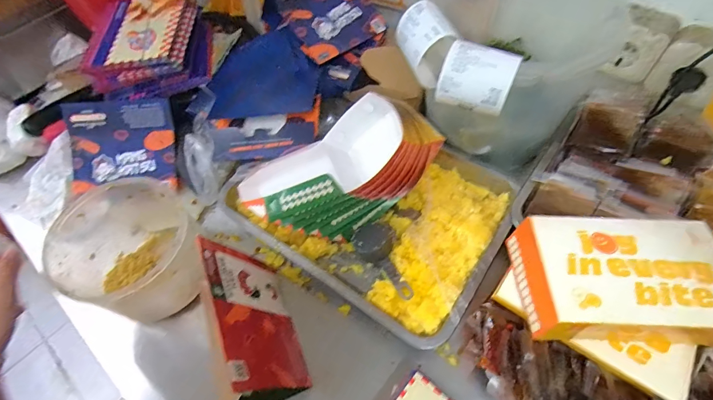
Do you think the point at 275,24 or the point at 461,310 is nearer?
the point at 461,310

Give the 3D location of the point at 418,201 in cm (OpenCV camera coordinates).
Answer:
(10.0, 0.2, 59.4)

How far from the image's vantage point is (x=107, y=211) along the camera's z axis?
604mm

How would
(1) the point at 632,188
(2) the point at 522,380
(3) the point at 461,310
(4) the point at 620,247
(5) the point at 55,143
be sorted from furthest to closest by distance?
(5) the point at 55,143 → (1) the point at 632,188 → (3) the point at 461,310 → (2) the point at 522,380 → (4) the point at 620,247

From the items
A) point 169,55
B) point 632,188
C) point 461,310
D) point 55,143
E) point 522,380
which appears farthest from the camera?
point 55,143

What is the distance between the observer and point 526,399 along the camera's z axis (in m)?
0.385

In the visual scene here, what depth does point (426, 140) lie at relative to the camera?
48.6cm

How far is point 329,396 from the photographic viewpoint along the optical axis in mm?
504

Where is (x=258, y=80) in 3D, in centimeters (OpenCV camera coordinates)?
(-17.3, -21.2, 65.3)

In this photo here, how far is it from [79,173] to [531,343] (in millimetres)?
737

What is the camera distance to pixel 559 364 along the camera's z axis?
0.405m

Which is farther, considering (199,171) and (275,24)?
(275,24)

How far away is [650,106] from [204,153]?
2.267 feet

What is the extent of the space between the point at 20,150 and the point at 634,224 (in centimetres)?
97.2

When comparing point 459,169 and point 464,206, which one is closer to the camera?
point 464,206

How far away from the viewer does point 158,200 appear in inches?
21.31

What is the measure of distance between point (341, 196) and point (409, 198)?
138mm

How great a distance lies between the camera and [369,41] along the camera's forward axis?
27.94 inches

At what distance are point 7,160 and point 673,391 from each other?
1.058m

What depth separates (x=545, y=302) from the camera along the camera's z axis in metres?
0.340

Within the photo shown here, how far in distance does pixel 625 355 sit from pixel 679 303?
0.069 m

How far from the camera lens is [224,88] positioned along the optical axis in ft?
2.154

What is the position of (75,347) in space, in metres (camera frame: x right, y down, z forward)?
(-1.083, 0.568, 1.428)
